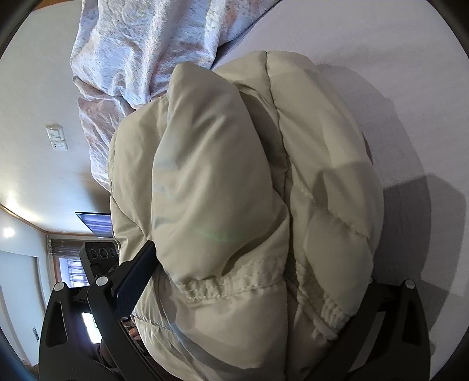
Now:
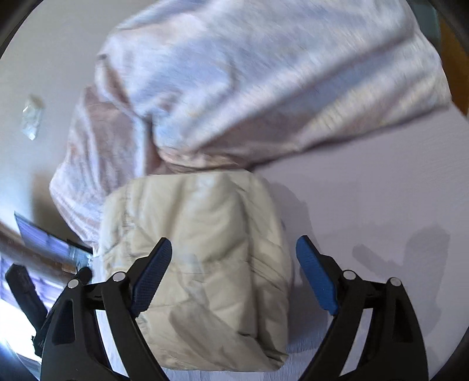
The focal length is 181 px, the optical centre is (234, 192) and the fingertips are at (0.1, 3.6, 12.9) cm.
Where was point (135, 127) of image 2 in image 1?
[116, 104]
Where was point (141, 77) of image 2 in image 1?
[97, 76]
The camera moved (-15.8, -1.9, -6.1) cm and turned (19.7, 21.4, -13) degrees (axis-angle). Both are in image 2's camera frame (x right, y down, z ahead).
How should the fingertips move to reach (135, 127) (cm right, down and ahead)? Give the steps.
Match in image 1: (116, 104)
Lens distortion: too large to triangulate
Depth by eye ≈ 26.2 cm
Right of the camera ≈ -16.9 cm
Down from the camera ≈ -11.1 cm
From the fingertips = (right, down, depth) − fingertips = (-16.9, -11.1, 26.2) − (0.1, 3.6, 12.9) = (-17.0, -14.7, 13.3) cm
Would closing now pinch that exact spot? no
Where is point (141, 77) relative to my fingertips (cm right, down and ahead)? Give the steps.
Match in image 1: (97, 76)
Lens distortion: too large to triangulate
Depth by eye ≈ 19.2 cm
Right of the camera ≈ -13.2 cm
Down from the camera ≈ -16.4 cm
From the fingertips = (right, down, depth) − fingertips = (-13.2, -16.4, 19.2) − (0.1, 3.6, 12.9) = (-13.3, -20.0, 6.3) cm
Would closing now pinch that exact spot? no
